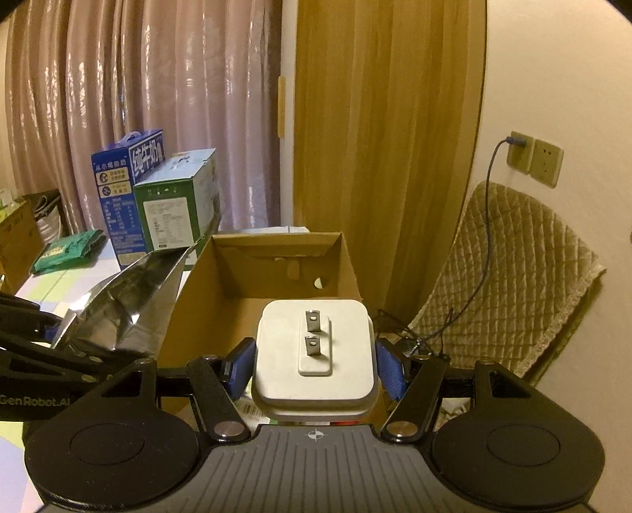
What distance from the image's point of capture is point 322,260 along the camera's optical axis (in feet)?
1.564

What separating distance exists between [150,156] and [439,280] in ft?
2.667

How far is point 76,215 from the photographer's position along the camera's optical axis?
129.4 cm

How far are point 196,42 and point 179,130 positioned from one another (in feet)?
1.561

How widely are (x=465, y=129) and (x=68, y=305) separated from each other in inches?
41.54

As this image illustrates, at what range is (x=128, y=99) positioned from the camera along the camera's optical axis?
3.492ft

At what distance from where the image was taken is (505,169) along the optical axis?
0.590 metres

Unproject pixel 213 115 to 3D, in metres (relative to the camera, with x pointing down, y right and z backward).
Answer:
(-0.770, -0.491, -1.231)

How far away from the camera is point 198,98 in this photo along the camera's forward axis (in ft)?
3.853

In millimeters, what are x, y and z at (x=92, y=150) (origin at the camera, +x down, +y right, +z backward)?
(-669, -1209, -1169)

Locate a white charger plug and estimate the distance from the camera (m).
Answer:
(316, 355), 0.122 m

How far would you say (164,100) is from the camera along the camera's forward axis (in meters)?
1.153

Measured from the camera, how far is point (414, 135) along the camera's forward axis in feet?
2.150

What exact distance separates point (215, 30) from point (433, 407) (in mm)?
1590

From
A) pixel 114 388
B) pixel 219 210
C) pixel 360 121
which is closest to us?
pixel 114 388

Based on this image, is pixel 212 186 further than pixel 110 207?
Yes

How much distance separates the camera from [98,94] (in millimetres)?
1007

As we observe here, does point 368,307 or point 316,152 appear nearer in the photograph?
point 316,152
